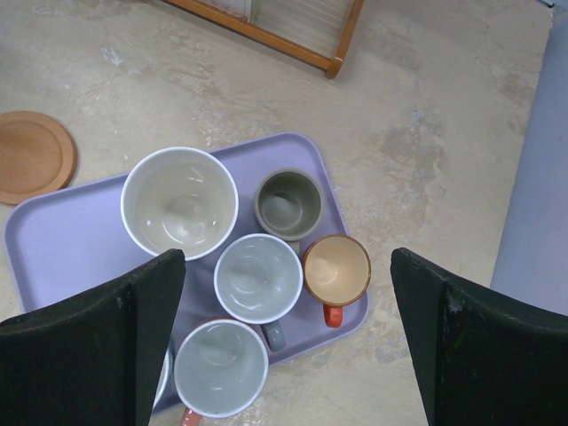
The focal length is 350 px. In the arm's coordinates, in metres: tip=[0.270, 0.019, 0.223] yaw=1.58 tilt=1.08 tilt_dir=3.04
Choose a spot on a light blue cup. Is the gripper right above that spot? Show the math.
Light blue cup: pixel (259, 277)
Where the gripper would land: (249, 267)
Error right in the image ≈ 0.011 m
Error up in the image ≈ -0.009 m
Image right, in the arm's axes = (cos(yaw), sin(yaw)) = (cos(1.58), sin(1.58)) = (-0.009, 1.000)
Image up, in the arm's axes = (-sin(yaw), cos(yaw)) = (-1.000, -0.009)
Move = error right × image right + error up × image up = 0.011 × (-0.009, 1.000) + (-0.009) × (-1.000, -0.009) = (0.009, 0.011) m
Target = tip + move = (0.270, 0.019) + (0.009, 0.011) = (0.279, 0.030) m
Distance to move = √(0.009² + 0.011²) = 0.014 m
Lined up (within 0.02 m)? 0.014 < 0.02, so yes
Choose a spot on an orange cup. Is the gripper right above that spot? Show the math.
Orange cup: pixel (335, 262)
Where the gripper would land: (249, 267)
Error right in the image ≈ 0.088 m
Error up in the image ≈ 0.005 m
Image right, in the arm's axes = (cos(yaw), sin(yaw)) = (cos(1.58), sin(1.58)) = (-0.009, 1.000)
Image up, in the arm's axes = (-sin(yaw), cos(yaw)) = (-1.000, -0.009)
Move = error right × image right + error up × image up = 0.088 × (-0.009, 1.000) + 0.005 × (-1.000, -0.009) = (-0.006, 0.088) m
Target = tip + move = (0.270, 0.019) + (-0.006, 0.088) = (0.264, 0.107) m
Distance to move = √((-0.006)² + 0.088²) = 0.088 m
Lined up (within 0.02 m)? 0.088 ≥ 0.02, so no
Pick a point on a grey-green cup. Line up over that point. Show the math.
Grey-green cup: pixel (288, 197)
Where the gripper would land: (249, 267)
Error right in the image ≈ 0.041 m
Error up in the image ≈ 0.072 m
Image right, in the arm's axes = (cos(yaw), sin(yaw)) = (cos(1.58), sin(1.58)) = (-0.009, 1.000)
Image up, in the arm's axes = (-sin(yaw), cos(yaw)) = (-1.000, -0.009)
Move = error right × image right + error up × image up = 0.041 × (-0.009, 1.000) + 0.072 × (-1.000, -0.009) = (-0.072, 0.040) m
Target = tip + move = (0.270, 0.019) + (-0.072, 0.040) = (0.198, 0.059) m
Distance to move = √((-0.072)² + 0.040²) = 0.082 m
Already lined up (within 0.02 m)? 0.082 ≥ 0.02, so no
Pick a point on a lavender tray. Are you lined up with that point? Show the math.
Lavender tray: pixel (67, 243)
Where the gripper would land: (249, 267)
Error right in the image ≈ -0.169 m
Error up in the image ≈ 0.023 m
Image right, in the arm's axes = (cos(yaw), sin(yaw)) = (cos(1.58), sin(1.58)) = (-0.009, 1.000)
Image up, in the arm's axes = (-sin(yaw), cos(yaw)) = (-1.000, -0.009)
Move = error right × image right + error up × image up = -0.169 × (-0.009, 1.000) + 0.023 × (-1.000, -0.009) = (-0.021, -0.169) m
Target = tip + move = (0.270, 0.019) + (-0.021, -0.169) = (0.249, -0.150) m
Distance to move = √((-0.021)² + (-0.169)²) = 0.170 m
Lined up (within 0.02 m)? 0.170 ≥ 0.02, so no
